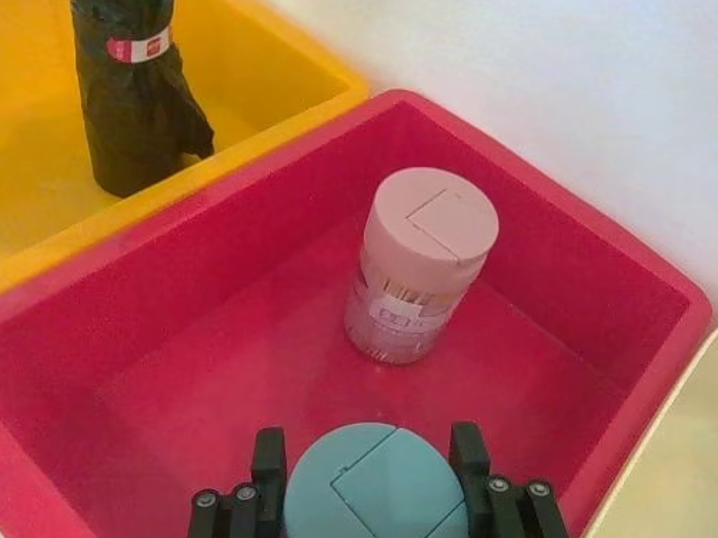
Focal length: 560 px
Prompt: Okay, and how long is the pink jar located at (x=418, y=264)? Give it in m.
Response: 0.088 meters

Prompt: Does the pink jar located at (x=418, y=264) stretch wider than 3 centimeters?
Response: yes

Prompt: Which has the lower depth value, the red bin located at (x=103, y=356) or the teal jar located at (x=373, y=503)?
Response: the teal jar

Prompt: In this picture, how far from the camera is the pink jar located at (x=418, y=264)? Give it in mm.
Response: 205 millimeters

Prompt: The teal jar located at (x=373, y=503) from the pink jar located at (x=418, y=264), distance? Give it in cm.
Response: 10.0 centimeters

